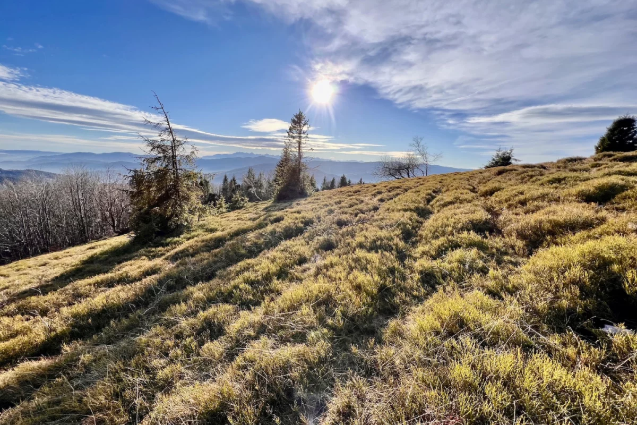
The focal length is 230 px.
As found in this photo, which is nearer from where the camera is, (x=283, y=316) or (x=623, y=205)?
(x=283, y=316)

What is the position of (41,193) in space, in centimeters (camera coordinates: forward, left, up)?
(4550, 5510, 374)

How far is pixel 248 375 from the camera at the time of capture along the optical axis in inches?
114

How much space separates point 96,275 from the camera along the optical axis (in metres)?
9.73

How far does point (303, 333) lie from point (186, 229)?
51.7 feet

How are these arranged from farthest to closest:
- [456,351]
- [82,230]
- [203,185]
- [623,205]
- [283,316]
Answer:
1. [82,230]
2. [203,185]
3. [623,205]
4. [283,316]
5. [456,351]

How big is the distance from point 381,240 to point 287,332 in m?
4.47

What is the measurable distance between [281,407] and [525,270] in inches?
175

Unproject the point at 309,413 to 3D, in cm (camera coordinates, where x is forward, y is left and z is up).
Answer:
(249, 10, -218)

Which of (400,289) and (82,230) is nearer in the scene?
(400,289)

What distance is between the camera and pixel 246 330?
3893 millimetres

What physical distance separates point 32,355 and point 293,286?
17.4ft

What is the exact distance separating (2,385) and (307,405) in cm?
489

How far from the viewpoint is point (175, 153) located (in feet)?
52.9

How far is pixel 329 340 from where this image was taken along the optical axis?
3447 mm

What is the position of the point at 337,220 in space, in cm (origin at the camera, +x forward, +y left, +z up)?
(1102, -91, -40)

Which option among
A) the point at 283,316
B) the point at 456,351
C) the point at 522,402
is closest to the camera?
the point at 522,402

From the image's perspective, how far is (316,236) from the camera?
899 cm

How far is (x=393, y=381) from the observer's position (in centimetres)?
255

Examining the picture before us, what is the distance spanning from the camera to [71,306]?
6.35 m

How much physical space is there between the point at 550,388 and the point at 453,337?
0.89m

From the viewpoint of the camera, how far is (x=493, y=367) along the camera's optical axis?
234 cm

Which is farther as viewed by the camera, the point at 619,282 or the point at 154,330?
the point at 154,330
